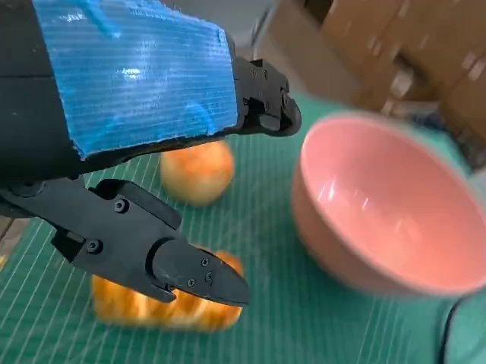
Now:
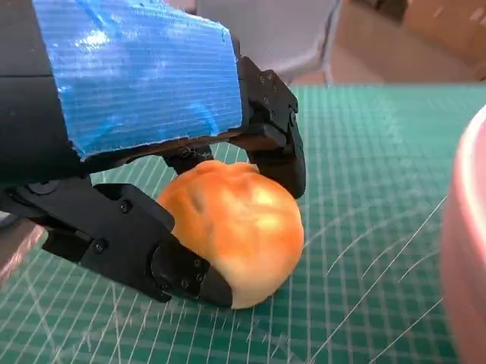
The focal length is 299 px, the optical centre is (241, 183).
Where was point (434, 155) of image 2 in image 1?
hidden
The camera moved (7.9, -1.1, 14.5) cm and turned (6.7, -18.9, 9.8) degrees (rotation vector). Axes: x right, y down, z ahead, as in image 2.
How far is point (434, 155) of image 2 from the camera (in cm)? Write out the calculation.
In image 1: hidden, so can't triangulate
Depth ~ 22.7 cm
